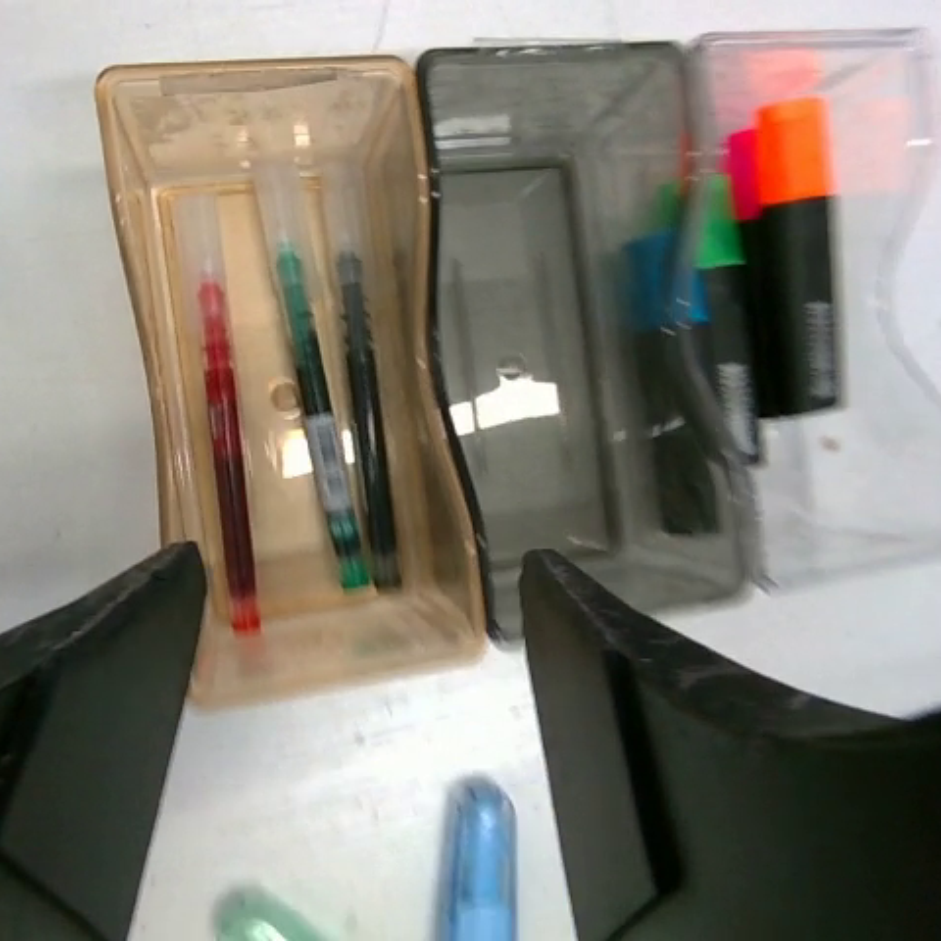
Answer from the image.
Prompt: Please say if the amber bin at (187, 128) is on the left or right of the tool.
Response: left

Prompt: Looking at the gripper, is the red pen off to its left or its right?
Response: left

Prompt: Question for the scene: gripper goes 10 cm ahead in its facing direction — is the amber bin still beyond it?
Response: yes

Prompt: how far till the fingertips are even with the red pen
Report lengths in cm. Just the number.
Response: 14.2

